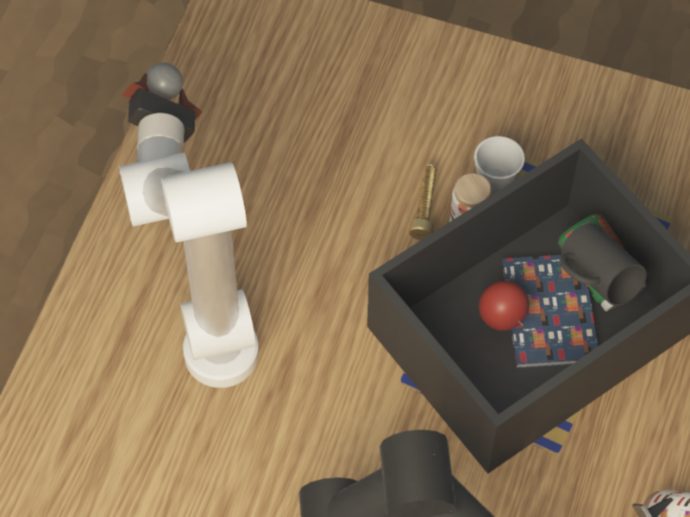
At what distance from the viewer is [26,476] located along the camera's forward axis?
2.67 m

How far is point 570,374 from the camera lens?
2.57m

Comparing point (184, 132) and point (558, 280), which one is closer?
point (184, 132)

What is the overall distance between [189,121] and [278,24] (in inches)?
19.44

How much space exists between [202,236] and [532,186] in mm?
614

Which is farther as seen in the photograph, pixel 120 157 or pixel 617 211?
pixel 120 157

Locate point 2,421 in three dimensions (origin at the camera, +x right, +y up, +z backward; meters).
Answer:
(-0.511, -0.244, -2.714)

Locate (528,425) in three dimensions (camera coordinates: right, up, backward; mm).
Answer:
(263, -240, -2614)

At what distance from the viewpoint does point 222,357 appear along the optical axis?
270.2 centimetres

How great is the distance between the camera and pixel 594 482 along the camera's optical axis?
267.0 centimetres

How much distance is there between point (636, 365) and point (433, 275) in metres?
0.34

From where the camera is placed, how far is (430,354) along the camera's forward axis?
260.1 centimetres

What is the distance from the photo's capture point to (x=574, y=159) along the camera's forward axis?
2770mm

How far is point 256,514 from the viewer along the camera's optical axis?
2.64 metres

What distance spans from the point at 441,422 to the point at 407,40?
70.3 cm

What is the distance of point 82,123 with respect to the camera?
157.25 inches
